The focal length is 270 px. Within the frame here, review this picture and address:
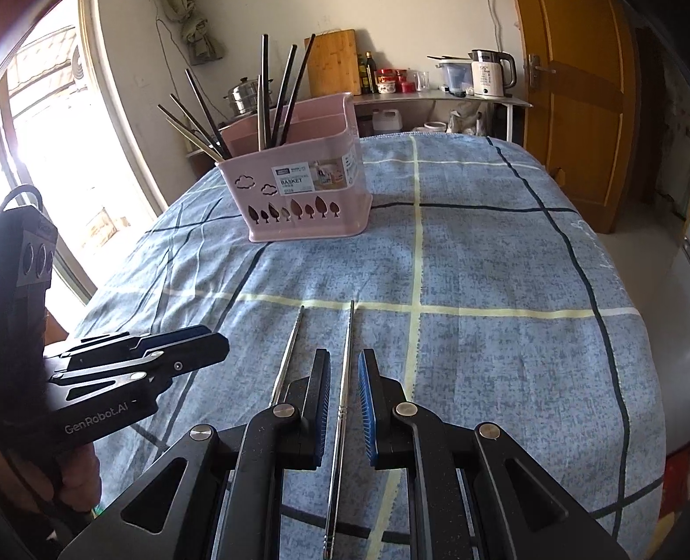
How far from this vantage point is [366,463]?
0.126m

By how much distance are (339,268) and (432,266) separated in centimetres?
8.3

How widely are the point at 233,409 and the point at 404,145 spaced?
50.1cm

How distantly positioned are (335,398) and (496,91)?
1.274 m

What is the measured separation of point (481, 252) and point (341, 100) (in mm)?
224

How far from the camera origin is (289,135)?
25.8cm

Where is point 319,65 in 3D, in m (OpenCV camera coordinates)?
(-0.143, -1.255, 1.206)

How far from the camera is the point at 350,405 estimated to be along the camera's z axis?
0.154 metres

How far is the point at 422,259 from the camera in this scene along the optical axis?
23.1 centimetres

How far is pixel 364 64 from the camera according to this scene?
1162 mm

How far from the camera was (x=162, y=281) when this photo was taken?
29.9 centimetres

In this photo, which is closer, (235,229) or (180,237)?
(235,229)

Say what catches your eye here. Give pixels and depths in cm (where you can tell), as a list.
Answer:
- cloth-covered table (497, 268): 20.5 cm
- pink basket (299, 193): 26.2 cm
- kettle (493, 75)
- bright window (45, 141)

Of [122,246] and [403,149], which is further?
[122,246]

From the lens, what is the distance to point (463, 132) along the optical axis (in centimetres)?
123.4

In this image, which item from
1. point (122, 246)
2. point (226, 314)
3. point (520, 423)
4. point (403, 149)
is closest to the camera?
point (520, 423)

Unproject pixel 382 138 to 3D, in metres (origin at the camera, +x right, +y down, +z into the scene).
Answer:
(0.078, -0.294, 0.503)

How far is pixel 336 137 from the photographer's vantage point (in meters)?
0.215
